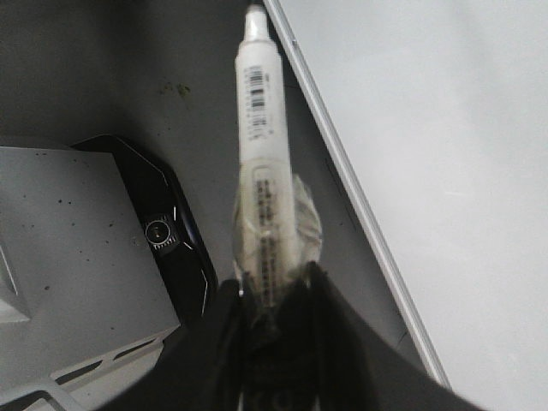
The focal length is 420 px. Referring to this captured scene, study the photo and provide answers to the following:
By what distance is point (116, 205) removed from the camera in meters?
0.80

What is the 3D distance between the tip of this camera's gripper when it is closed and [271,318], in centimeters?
2.6

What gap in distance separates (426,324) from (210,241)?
2.452 feet

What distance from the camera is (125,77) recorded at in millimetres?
1110

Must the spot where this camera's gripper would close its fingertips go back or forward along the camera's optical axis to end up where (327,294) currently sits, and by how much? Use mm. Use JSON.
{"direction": "back", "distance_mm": 19}

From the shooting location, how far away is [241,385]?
0.07 m

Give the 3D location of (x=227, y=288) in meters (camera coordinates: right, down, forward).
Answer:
(-0.012, 0.025, 0.114)

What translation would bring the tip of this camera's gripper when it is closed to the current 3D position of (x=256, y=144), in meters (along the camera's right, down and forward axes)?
(-0.007, -0.047, 0.008)

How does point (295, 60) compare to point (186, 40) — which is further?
point (186, 40)

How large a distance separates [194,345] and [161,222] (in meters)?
0.83

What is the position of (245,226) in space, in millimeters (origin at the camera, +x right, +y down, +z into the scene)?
(-7, 9, 120)

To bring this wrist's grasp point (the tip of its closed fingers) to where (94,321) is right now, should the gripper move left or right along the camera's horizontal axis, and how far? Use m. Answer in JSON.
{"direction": "left", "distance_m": 0.250}

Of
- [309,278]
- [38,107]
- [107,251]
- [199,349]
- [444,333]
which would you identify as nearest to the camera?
[199,349]

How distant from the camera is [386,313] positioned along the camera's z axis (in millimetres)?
1076

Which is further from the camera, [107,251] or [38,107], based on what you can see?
[38,107]

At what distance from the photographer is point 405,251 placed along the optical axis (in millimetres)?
376

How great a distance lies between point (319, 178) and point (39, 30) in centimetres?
82.3

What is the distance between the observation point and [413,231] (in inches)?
14.35

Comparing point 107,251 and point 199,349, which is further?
point 107,251

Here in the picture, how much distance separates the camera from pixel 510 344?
12.76 inches

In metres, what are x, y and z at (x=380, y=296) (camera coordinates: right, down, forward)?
(0.278, 0.257, 1.080)

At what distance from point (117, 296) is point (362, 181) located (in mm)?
464

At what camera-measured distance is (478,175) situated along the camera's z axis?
1.025ft

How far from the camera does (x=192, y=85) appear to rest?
1117mm

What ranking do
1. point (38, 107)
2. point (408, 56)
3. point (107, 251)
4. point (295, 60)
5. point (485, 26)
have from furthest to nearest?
point (38, 107) → point (107, 251) → point (295, 60) → point (408, 56) → point (485, 26)

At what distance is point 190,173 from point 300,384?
1045mm

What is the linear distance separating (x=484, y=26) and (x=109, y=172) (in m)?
0.71
